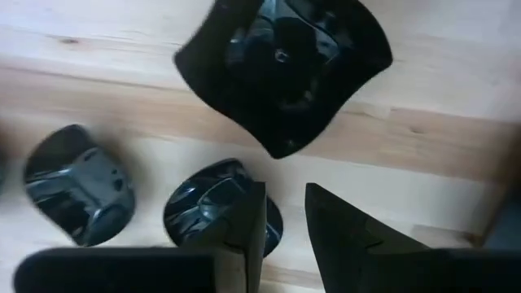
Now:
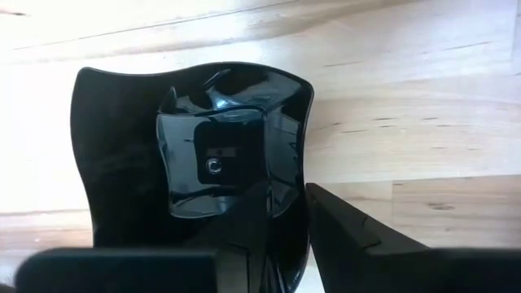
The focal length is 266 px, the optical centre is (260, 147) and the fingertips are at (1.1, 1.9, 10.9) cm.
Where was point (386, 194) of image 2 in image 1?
[382, 115]
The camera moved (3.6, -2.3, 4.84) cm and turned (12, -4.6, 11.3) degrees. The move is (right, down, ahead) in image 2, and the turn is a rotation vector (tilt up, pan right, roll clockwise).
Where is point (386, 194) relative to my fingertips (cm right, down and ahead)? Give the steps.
Same point in image 1: (382, 115)
Lens distortion: small
Corrected for the turn = (382, 115) rotated by (-12, 4.6, -11.3) degrees = (404, 144)
Shift in y = 144 - 194 = -50 px
Pixels from centre = 144 - 147 = -3 px
Depth = (focal length · move down - pixels from centre · move ahead) / shift = (266 · (-2.3) - (-3) · 4.84) / (-50) = (-611.8 - (-14.52)) / (-50) = -597.28 / (-50) = 11.9 cm
Right of the camera = (x - centre x) · depth / focal length = (386 - 260) · 11.9 / 266 = 5.6 cm
Down from the camera = (y - centre y) · depth / focal length = (194 - 147) · 11.9 / 266 = 2.1 cm
From the fingertips = (right, down, depth) - fingertips = (5.6, 2.1, 11.9) - (1.1, 1.9, 10.9) = (4.5, 0.2, 1.0) cm
Between the fingers? maybe
